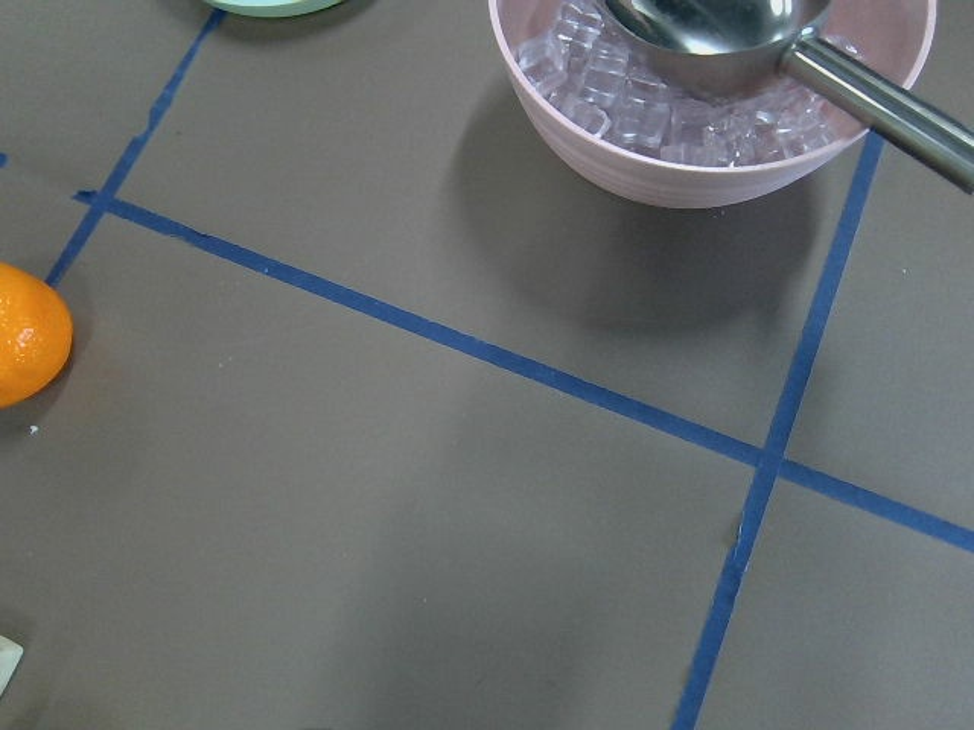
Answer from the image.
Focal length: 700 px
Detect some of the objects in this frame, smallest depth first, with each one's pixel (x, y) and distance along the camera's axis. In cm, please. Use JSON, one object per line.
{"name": "metal ladle", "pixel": [706, 47], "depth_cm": 30.3}
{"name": "pink bowl", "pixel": [895, 37], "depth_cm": 32.9}
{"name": "clear ice cube", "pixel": [716, 151], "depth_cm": 33.9}
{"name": "clear ice cube", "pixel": [743, 152], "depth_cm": 33.9}
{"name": "clear ice cube", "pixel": [676, 152], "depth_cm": 34.0}
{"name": "clear ice cube", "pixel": [732, 123], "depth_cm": 34.1}
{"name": "white object", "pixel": [11, 653], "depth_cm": 34.5}
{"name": "clear ice cube", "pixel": [690, 117], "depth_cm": 34.6}
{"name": "clear ice cube", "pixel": [638, 125], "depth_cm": 35.1}
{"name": "clear ice cube", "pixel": [588, 116], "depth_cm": 35.6}
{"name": "clear ice cube", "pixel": [641, 82], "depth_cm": 35.8}
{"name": "clear ice cube", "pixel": [542, 60], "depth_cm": 35.8}
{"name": "orange fruit", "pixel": [35, 324], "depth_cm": 35.8}
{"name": "clear ice cube", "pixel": [603, 78], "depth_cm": 36.2}

